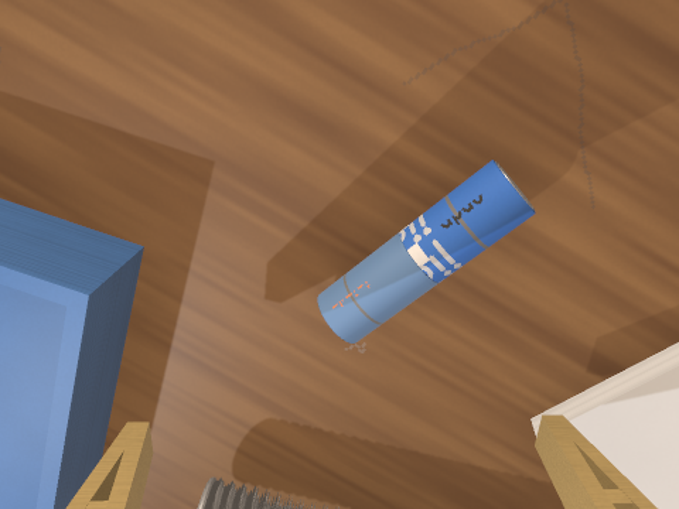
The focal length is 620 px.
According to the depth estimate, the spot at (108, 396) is 6.4in from the camera.
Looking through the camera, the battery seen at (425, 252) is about 5.1in away.
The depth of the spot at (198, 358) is 6.4in.
